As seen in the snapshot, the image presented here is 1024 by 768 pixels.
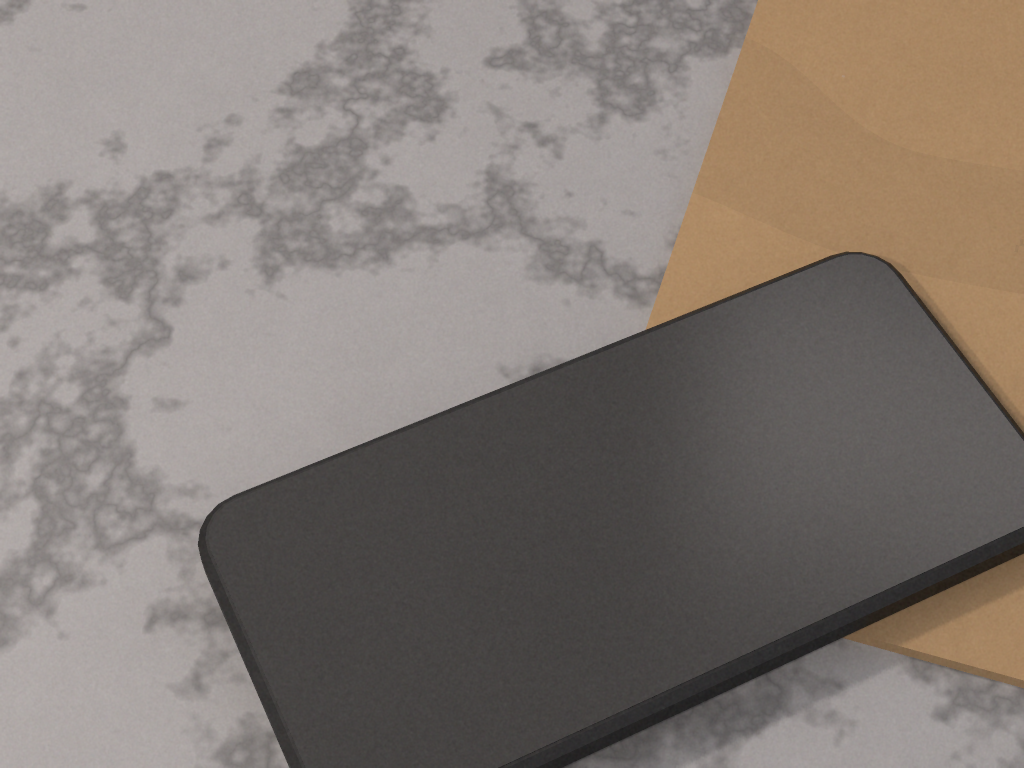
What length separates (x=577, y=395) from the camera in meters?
0.31

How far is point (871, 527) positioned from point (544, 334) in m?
0.07

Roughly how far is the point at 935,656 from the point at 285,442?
4.79 inches

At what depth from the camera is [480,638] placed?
28.7 cm

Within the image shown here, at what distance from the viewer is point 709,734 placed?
0.947 feet

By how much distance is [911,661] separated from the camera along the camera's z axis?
29.6 centimetres

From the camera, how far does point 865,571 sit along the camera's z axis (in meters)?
0.29

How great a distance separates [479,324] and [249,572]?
0.07m

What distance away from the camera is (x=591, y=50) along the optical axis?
1.240ft

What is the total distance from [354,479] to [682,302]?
0.247 feet

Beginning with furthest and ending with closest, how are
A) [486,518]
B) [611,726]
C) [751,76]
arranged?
1. [751,76]
2. [486,518]
3. [611,726]

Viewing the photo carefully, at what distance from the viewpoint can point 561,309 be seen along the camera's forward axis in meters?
0.34

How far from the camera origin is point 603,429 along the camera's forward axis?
310 millimetres

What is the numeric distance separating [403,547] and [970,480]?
0.10 m

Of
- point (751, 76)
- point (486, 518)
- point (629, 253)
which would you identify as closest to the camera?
point (486, 518)

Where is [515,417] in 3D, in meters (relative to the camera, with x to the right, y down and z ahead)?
(0.001, 0.006, 0.311)

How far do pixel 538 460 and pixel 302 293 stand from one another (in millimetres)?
65

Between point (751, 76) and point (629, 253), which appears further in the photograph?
point (751, 76)

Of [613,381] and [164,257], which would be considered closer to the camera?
[613,381]

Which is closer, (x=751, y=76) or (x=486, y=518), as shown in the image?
(x=486, y=518)

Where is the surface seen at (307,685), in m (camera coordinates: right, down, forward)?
(-0.033, 0.049, 0.282)

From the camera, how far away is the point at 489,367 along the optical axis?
0.33 meters

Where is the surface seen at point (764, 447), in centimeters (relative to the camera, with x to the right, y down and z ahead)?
(4.5, 1.1, 30.7)
